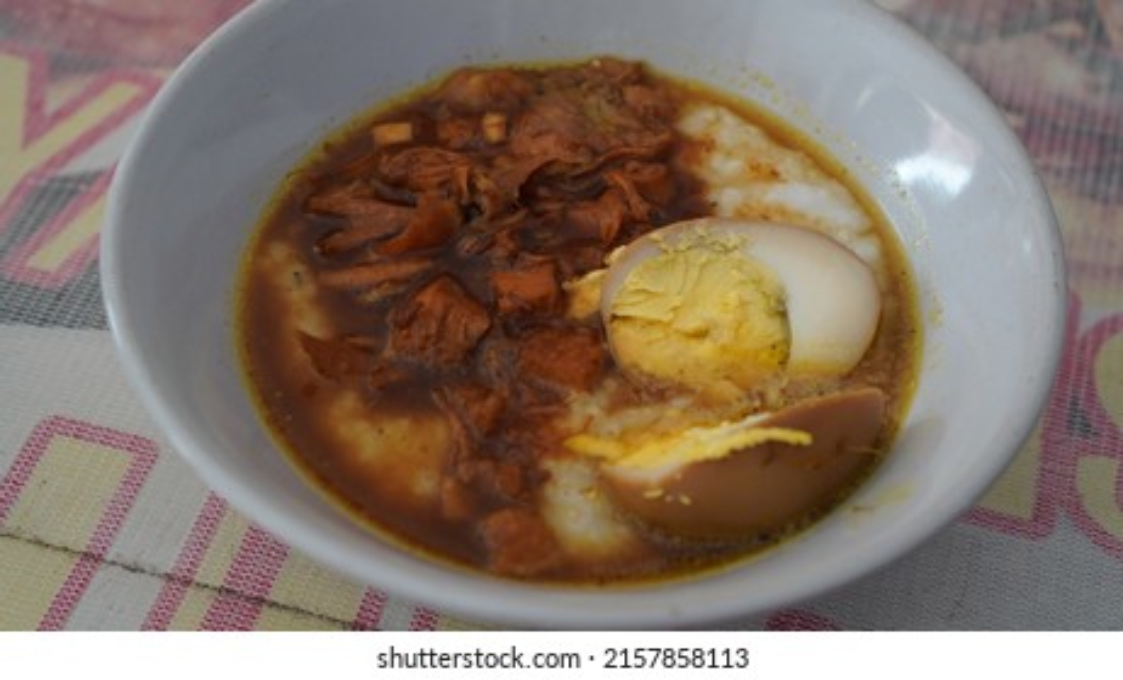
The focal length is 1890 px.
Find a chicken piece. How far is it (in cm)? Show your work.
Pixel: (438, 324)
Endpoints: (390, 338), (484, 309)
Apparent size = sqrt((484 - 390)**2 + (338 - 309)**2) = 98 px
True size ~ 2.0 cm
Depth = focal length * true size / apparent size = 1890 * 2.0 / 98 = 38.6 cm
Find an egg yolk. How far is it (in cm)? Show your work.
Pixel: (701, 316)
Endpoints: (613, 304), (788, 331)
Apparent size = sqrt((788 - 613)**2 + (331 - 304)**2) = 177 px
True size ~ 3.6 cm
Depth = focal length * true size / apparent size = 1890 * 3.6 / 177 = 38.4 cm
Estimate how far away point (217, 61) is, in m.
0.40
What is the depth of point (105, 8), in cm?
49.4
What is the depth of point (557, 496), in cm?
35.9
